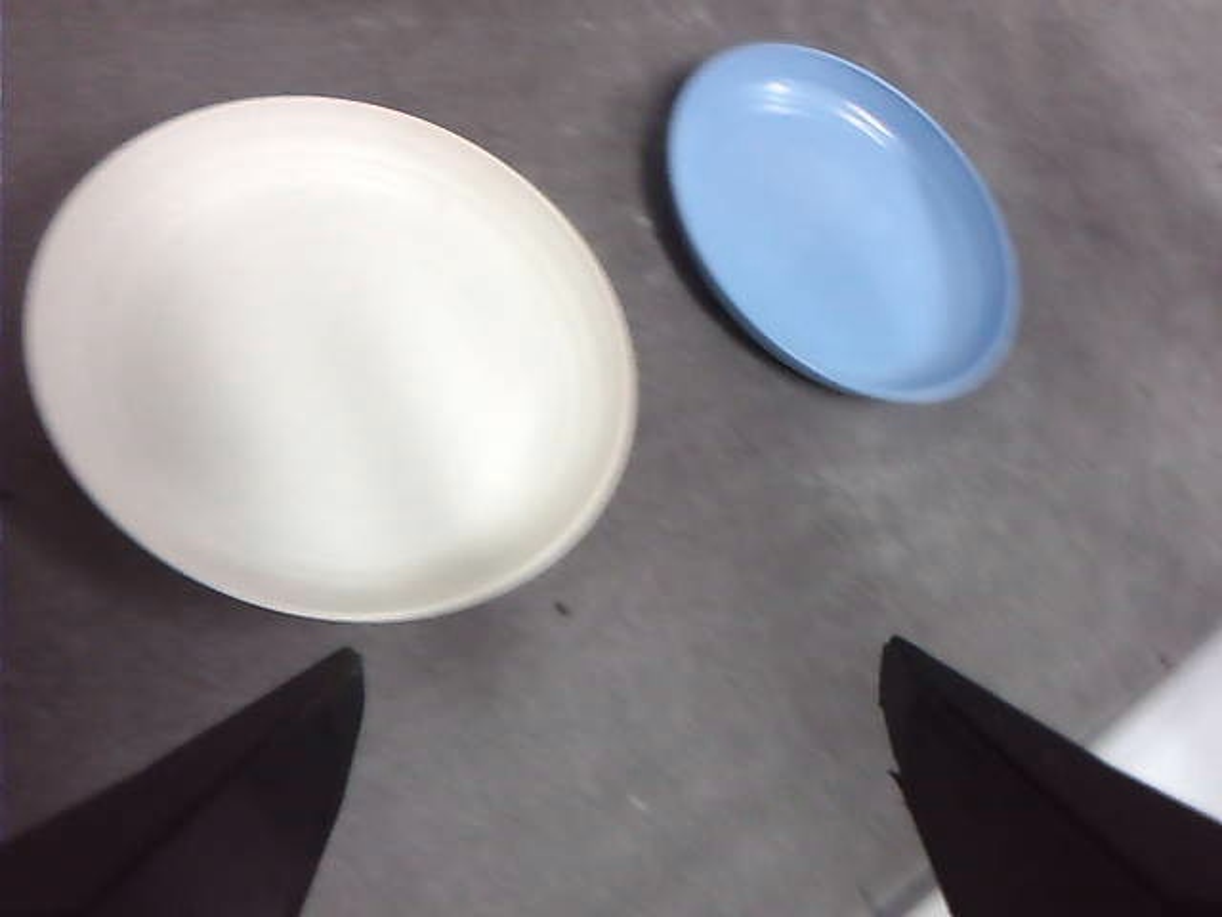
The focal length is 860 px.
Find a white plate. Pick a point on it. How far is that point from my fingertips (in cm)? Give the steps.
Where the fingertips would meet: pixel (632, 668), depth ≈ 12.3 cm
White plate: pixel (329, 354), depth ≈ 32.4 cm
Forward = object depth - fingertip depth = 32.4 - 12.3 = 20.1 cm
Right of the fingertips ≈ -11.1 cm
Down from the fingertips ≈ -6.9 cm
Distance = √(forward² + right² + down²) = √(20.1² + (-11.1)² + (-6.9)²) = 24.0 cm
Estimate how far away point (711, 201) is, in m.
0.422
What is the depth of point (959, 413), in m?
0.449
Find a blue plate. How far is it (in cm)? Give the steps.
Position in the image: (846, 230)
Edge pixels: (692, 77), (988, 373)
Span in the image = √((988 - 692)² + (373 - 77)²) = 419 px
Actual span ≈ 20.8 cm
Depth = focal length × actual span / span in the image = 860 × 20.8 / 419 = 42.7 cm
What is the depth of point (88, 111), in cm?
32.5
